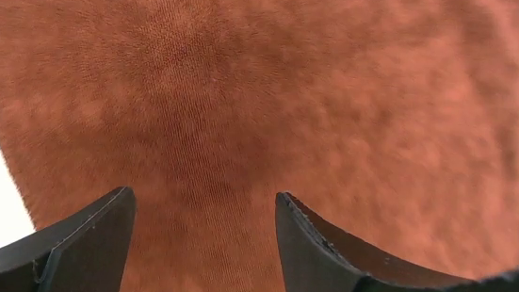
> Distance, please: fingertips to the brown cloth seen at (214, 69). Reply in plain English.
The brown cloth is 2.7 in away.
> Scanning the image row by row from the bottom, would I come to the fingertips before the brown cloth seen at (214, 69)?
Yes.
